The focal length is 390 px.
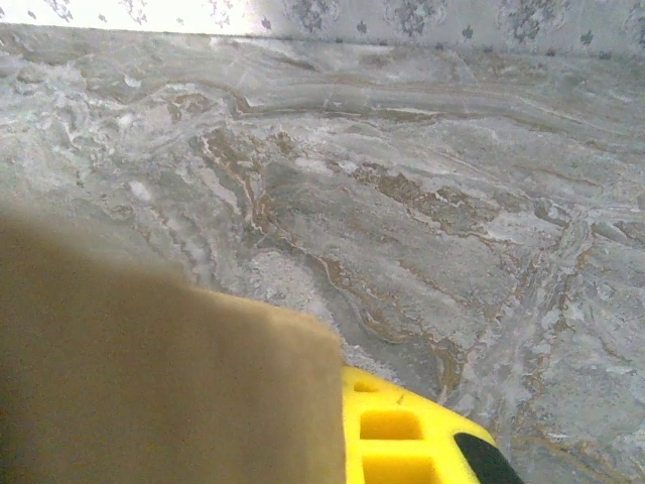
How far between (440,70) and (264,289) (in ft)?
0.983

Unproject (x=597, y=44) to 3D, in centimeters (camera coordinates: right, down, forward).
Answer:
(27.9, -20.2, 39.8)

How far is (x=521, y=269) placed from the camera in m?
0.276

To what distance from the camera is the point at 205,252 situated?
30.9 cm

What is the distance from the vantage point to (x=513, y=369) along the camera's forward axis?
0.785ft

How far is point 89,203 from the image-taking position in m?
0.350

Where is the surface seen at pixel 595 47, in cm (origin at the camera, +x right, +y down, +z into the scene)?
(27.9, -20.0, 40.1)

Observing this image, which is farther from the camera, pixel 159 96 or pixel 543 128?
pixel 159 96

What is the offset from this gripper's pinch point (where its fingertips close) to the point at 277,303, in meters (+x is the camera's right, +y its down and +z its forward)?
(-0.034, 0.007, 0.186)

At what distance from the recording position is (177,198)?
1.129ft

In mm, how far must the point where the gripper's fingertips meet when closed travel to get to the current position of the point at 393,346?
170

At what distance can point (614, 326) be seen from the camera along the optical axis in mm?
248

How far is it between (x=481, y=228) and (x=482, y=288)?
0.052m

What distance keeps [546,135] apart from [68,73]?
0.538 m

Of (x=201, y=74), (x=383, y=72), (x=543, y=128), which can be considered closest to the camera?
(x=543, y=128)

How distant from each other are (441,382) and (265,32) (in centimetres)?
44.2

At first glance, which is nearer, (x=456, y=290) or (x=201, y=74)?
(x=456, y=290)

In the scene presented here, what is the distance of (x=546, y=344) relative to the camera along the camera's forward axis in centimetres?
24.6

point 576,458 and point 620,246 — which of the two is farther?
point 620,246

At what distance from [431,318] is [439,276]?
1.28 inches

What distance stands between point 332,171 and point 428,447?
30.0 centimetres

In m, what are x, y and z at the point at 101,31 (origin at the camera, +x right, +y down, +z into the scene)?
(-0.301, -0.285, 0.526)

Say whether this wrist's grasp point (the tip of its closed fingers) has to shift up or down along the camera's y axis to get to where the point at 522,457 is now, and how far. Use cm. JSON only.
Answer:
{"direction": "down", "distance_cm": 8.2}

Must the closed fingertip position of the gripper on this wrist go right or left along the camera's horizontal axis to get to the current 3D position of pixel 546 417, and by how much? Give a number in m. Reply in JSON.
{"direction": "right", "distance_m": 0.126}

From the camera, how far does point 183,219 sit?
329 mm

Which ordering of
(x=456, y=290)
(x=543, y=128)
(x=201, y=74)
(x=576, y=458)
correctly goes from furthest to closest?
1. (x=201, y=74)
2. (x=543, y=128)
3. (x=456, y=290)
4. (x=576, y=458)

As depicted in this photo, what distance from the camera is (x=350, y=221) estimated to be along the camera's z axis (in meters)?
0.313
